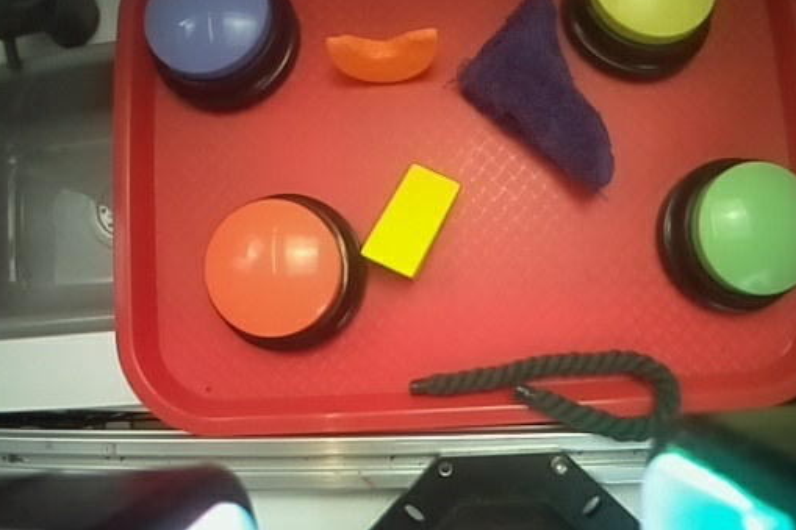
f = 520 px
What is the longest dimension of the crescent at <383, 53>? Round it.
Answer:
6 cm
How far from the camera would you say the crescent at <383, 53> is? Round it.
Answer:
28 cm
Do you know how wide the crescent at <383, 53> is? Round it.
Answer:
2 cm
